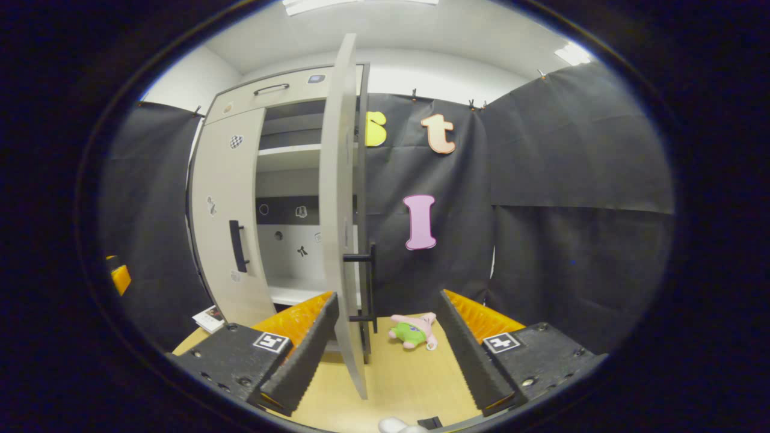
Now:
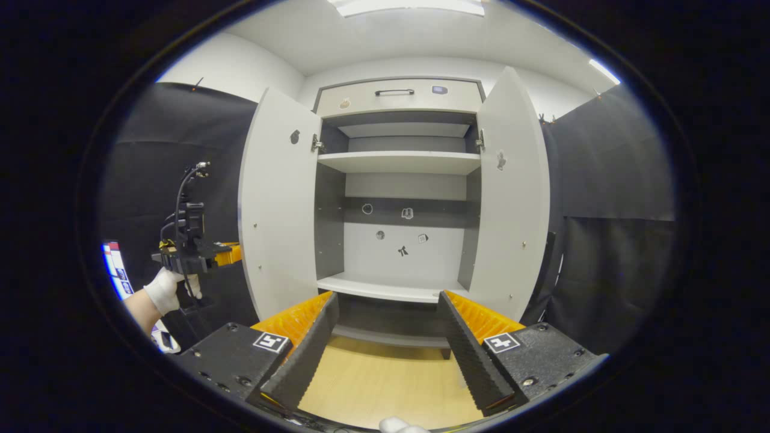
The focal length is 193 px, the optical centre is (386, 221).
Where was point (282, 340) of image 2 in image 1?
on the gripper
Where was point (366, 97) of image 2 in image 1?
[246, 98]
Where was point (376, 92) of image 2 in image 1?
[255, 92]
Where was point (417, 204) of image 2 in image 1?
[309, 201]
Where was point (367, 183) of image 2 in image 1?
[261, 183]
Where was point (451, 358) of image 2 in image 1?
[366, 362]
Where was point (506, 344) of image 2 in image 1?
on the gripper
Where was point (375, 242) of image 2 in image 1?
[274, 243]
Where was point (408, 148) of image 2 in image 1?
[300, 143]
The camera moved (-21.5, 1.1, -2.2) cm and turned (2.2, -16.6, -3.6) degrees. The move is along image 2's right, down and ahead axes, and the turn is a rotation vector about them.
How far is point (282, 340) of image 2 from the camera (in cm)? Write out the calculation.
Same point in image 1: it moves with the camera, so can't triangulate
Depth by eye: about 6.4 cm
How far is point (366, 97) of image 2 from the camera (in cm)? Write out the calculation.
Same point in image 1: (246, 98)
Lens distortion: too large to triangulate
Depth by eye: about 48.6 cm
